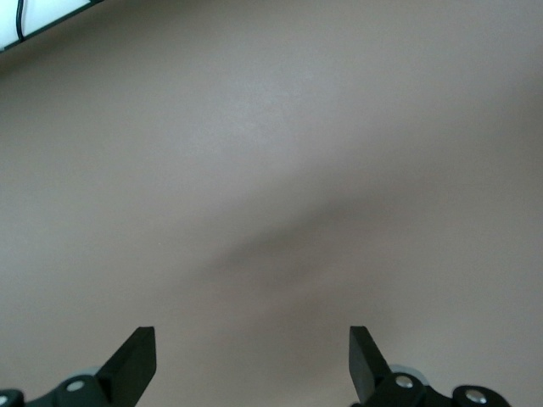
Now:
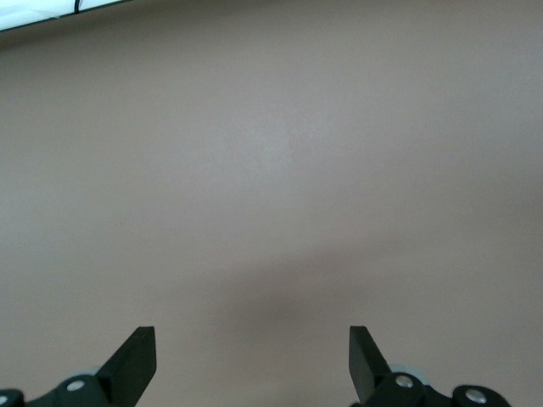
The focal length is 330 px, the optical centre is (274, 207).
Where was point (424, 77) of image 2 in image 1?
[429, 35]
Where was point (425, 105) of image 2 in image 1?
[434, 67]
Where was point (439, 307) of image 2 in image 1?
[477, 273]
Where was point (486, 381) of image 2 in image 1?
[532, 332]
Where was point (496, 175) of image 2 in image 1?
[520, 127]
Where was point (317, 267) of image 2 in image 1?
[348, 261]
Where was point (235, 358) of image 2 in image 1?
[284, 362]
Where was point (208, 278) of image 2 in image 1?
[240, 294]
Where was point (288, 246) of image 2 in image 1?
[314, 246]
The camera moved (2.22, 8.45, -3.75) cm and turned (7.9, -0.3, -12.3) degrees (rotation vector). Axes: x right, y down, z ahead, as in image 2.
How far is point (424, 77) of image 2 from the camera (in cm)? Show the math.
In image 1: (429, 35)
Lens distortion: small
Without the rotation = (429, 35) rotated by (-7.9, 0.3, 12.3) degrees = (450, 123)
Shift in y = 123 − 77 = 46 px
Pixels from centre = 123 − 207 = -84 px
Depth = (focal length × move down − pixels from centre × move ahead) / shift = (330 × 8.45 − (-84) × (-3.75)) / 46 = (2788.5 − 315) / 46 = 2473.5 / 46 = 53.8 cm
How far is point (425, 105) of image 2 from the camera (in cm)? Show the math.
In image 1: (434, 67)
Lens distortion: small
Without the rotation = (434, 67) rotated by (-7.9, 0.3, 12.3) degrees = (450, 153)
Shift in y = 153 − 105 = 48 px
Pixels from centre = 153 − 207 = -54 px
Depth = (focal length × move down − pixels from centre × move ahead) / shift = (330 × 8.45 − (-54) × (-3.75)) / 48 = (2788.5 − 202.5) / 48 = 2586 / 48 = 53.9 cm
